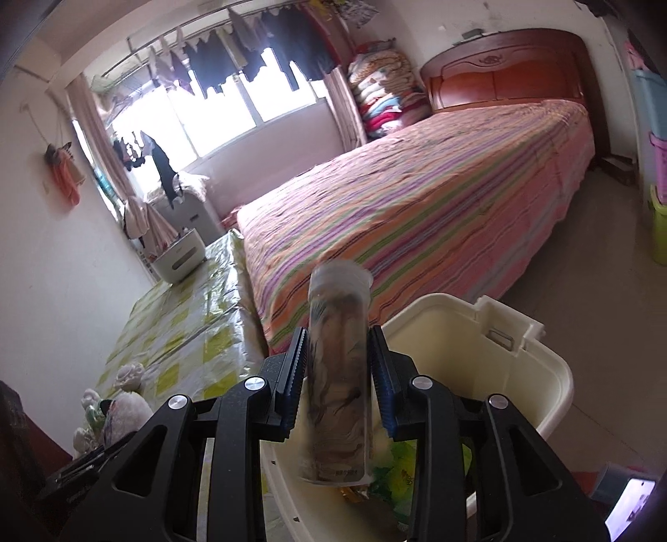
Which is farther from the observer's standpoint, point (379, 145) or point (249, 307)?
point (379, 145)

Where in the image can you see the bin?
(554, 367)

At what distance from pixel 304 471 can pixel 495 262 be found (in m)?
0.614

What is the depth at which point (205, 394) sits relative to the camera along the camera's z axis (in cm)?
25.6

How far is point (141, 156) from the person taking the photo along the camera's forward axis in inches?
56.58

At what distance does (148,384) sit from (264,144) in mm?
2711

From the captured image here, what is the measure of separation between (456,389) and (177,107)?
3108mm

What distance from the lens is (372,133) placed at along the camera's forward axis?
250.5 cm

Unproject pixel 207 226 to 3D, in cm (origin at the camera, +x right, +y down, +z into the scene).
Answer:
(-111.6, -41.4, 204.2)

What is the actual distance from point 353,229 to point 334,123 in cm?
277.9

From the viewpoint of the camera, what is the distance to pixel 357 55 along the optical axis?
195.3cm

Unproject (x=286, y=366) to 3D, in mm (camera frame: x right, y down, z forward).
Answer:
(-18, 36, 93)

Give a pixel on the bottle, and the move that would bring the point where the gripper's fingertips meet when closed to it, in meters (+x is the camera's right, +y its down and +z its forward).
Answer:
(339, 367), offset (0.001, 0.001, -0.032)

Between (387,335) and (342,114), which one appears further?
(342,114)

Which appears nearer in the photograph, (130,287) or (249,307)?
(249,307)

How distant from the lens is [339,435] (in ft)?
0.265

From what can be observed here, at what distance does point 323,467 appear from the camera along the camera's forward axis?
0.242ft

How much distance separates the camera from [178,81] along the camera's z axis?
151.0cm

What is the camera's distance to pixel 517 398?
15.0 centimetres
